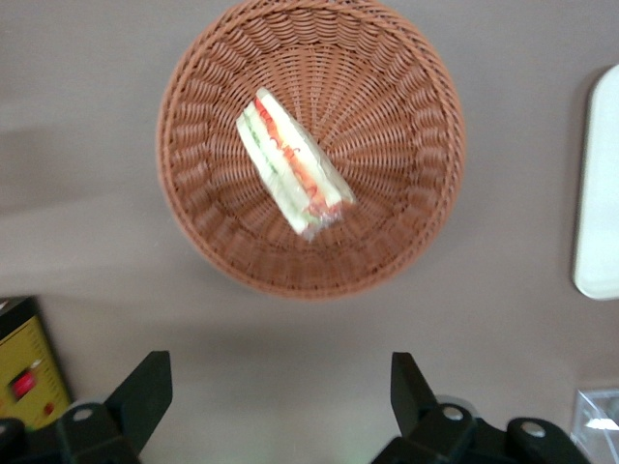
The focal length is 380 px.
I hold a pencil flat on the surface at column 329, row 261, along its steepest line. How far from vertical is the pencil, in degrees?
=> 42
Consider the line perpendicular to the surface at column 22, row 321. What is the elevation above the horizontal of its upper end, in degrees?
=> 3
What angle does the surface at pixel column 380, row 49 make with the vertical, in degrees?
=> 24
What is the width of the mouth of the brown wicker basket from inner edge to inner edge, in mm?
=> 275
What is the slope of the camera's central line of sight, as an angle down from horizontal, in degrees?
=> 72
